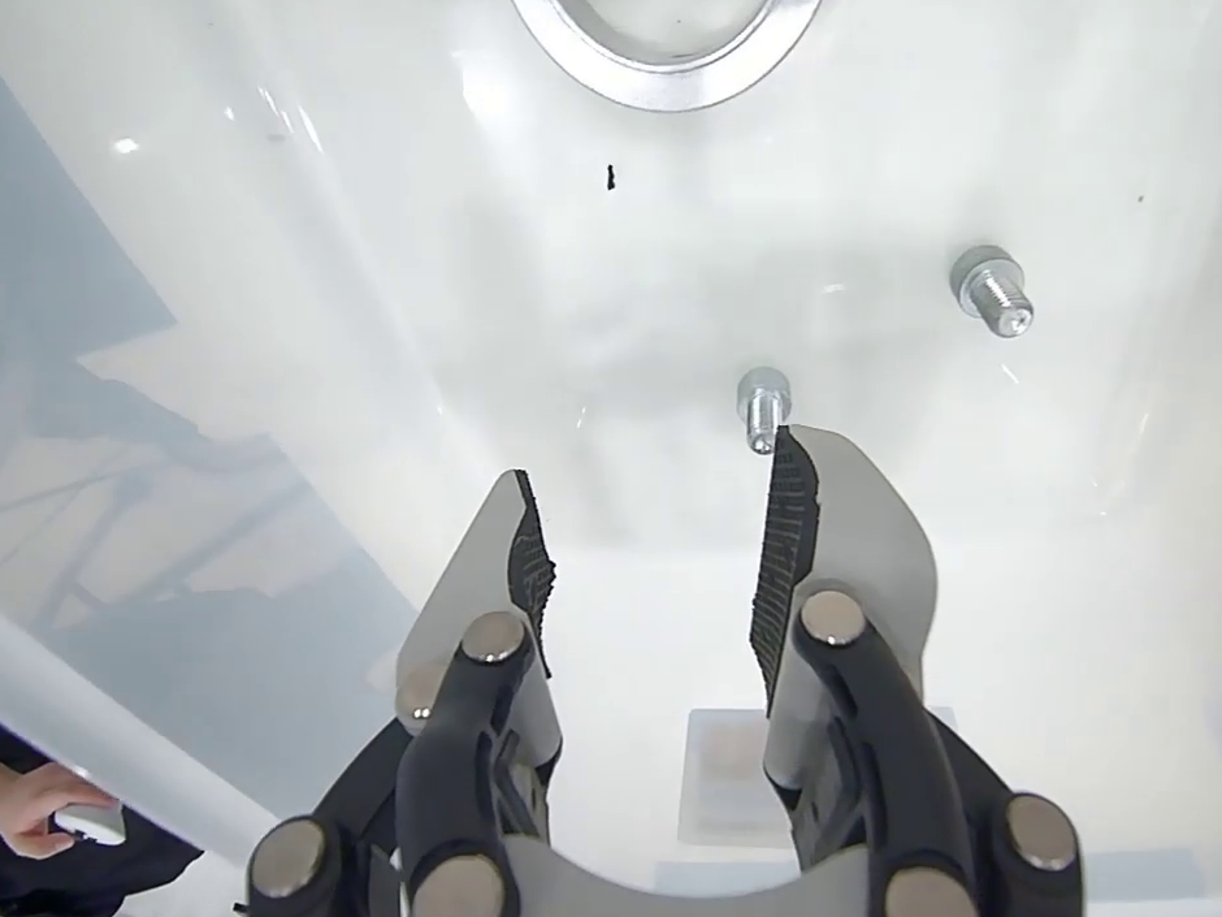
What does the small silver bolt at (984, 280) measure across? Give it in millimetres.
13 mm.
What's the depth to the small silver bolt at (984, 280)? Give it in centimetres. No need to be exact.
12 cm.
